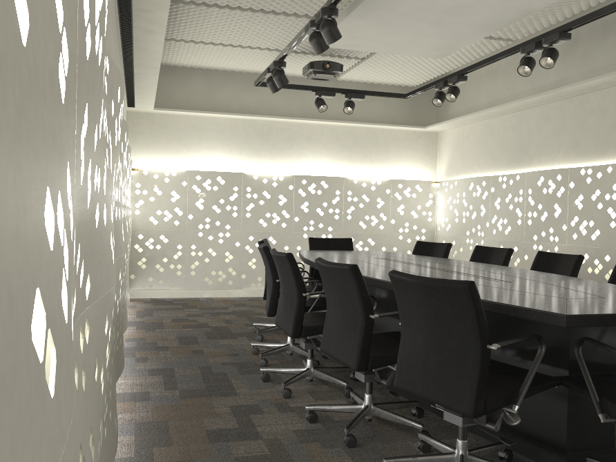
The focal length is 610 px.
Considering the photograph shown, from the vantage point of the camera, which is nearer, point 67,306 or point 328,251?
point 67,306

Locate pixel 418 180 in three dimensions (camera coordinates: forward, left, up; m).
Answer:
(7.36, -1.33, 0.61)

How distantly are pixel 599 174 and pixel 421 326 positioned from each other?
3447mm

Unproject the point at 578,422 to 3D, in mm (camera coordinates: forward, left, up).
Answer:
(2322, -1026, -729)

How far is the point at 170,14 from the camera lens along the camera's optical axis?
481 cm

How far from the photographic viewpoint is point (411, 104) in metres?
7.48

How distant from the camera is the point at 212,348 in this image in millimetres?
4315

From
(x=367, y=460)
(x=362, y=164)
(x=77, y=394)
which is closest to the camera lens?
(x=77, y=394)

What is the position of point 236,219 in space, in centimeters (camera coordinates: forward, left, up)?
(681, 79, 12)

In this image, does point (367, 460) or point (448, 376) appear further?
point (367, 460)

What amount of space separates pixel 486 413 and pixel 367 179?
17.6ft

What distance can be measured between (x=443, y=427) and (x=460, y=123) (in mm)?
4660

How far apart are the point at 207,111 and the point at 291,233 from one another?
163cm

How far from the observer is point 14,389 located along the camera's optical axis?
339 mm

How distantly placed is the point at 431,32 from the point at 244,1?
1.40 meters

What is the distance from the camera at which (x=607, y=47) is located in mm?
4849

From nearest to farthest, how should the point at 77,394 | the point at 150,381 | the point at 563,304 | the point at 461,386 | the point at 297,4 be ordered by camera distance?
the point at 77,394 → the point at 461,386 → the point at 563,304 → the point at 150,381 → the point at 297,4

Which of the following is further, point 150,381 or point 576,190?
point 576,190

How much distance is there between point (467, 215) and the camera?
687 cm

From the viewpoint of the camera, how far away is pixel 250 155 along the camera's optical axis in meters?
6.97

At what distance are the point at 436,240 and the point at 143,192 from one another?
11.4 ft

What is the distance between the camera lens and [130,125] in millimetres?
6611

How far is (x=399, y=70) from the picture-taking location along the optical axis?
6374 millimetres
